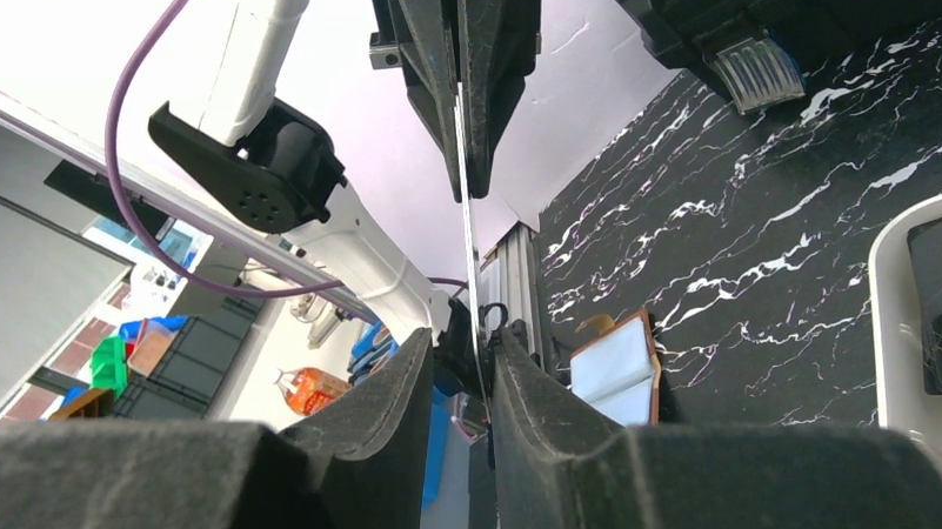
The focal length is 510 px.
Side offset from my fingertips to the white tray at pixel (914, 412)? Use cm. Right: 20.4 cm
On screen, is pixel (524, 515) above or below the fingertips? Below
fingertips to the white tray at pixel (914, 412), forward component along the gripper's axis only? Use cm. 1.3 cm
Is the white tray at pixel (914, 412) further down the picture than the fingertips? Yes
